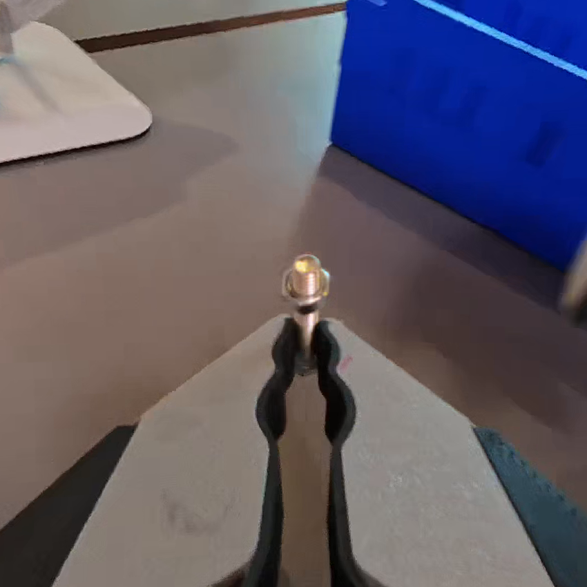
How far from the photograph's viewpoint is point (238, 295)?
27.3 centimetres

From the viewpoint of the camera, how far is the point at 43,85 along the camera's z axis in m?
0.377

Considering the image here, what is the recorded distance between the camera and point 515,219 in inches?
13.58

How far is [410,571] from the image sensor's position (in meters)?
0.066

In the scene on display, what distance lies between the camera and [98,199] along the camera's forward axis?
308 mm

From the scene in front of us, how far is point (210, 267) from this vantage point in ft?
0.934

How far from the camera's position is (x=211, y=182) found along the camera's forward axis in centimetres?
34.2
